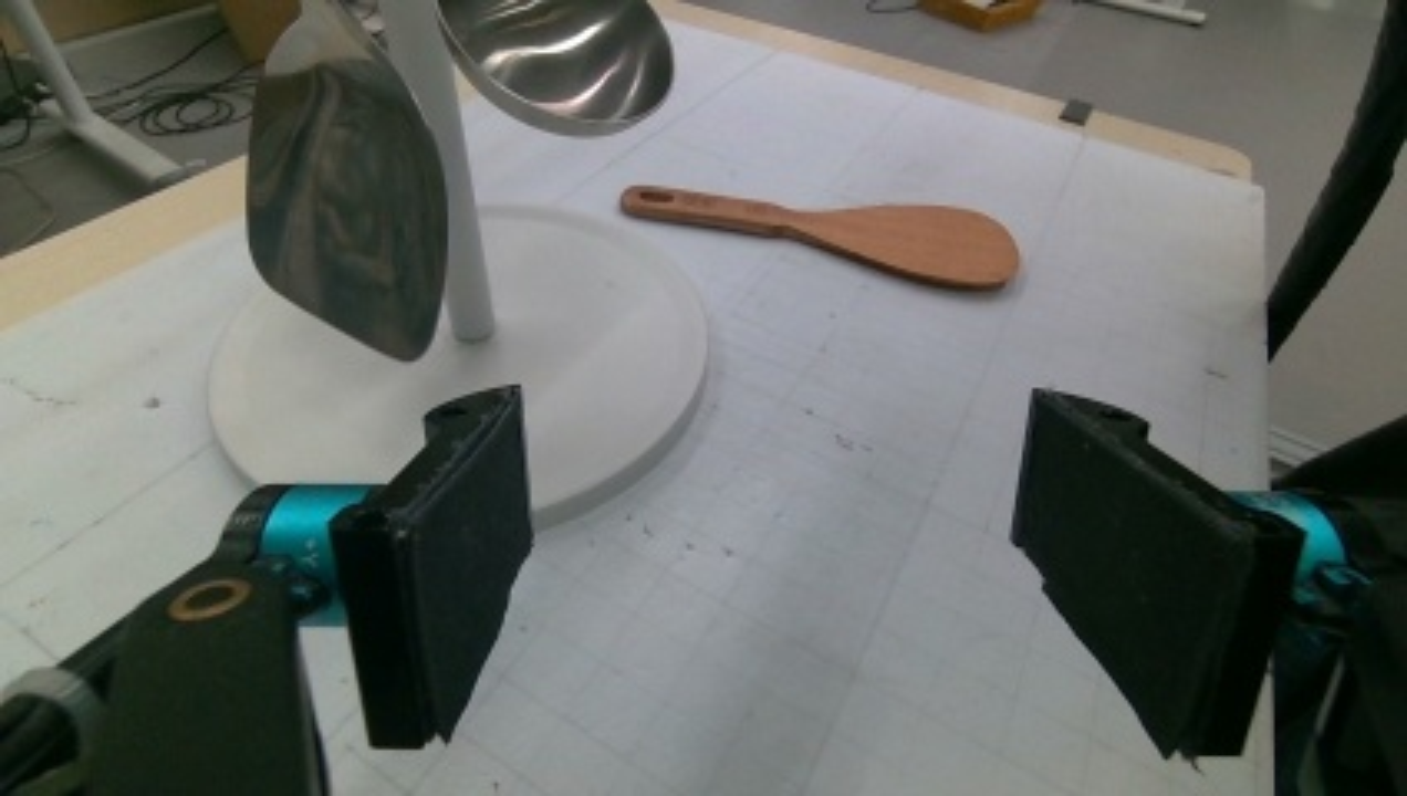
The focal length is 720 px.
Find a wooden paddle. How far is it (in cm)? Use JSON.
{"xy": [934, 243], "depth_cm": 39.7}
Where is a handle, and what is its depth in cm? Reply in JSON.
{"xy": [658, 203], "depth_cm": 40.3}
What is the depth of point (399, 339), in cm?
23.0
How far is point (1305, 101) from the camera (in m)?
2.072
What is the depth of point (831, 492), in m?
0.282
